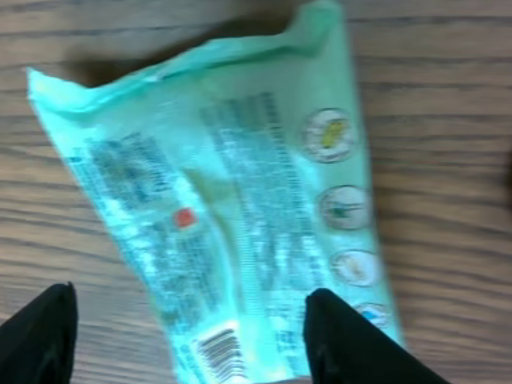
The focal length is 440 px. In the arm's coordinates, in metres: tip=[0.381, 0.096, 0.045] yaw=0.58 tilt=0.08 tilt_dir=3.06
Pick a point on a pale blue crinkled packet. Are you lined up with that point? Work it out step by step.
Pale blue crinkled packet: pixel (213, 148)
Spot straight below the gripper: (202, 234)
Gap right in the image ≈ 0.003 m
Gap up in the image ≈ 0.026 m
Image right, in the arm's axes = (cos(yaw), sin(yaw)) = (cos(0.58), sin(0.58)) = (0.836, 0.548)
Image up, in the arm's axes = (-sin(yaw), cos(yaw)) = (-0.548, 0.836)
Move = gap right · image right + gap up · image up = 0.003 · (0.836, 0.548) + 0.026 · (-0.548, 0.836) = (-0.012, 0.023) m
New position = tip + move = (0.381, 0.096) + (-0.012, 0.023) = (0.369, 0.119) m
Length of the move = √((-0.012)² + 0.023²) = 0.026 m
Lined up (within 0.02 m)? 0.026 ≥ 0.02, so no
